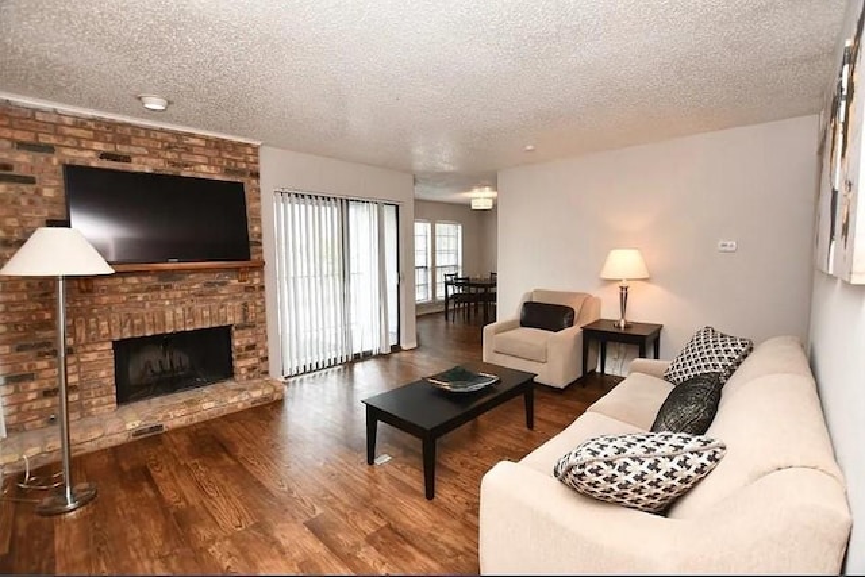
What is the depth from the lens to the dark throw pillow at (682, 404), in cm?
171.2
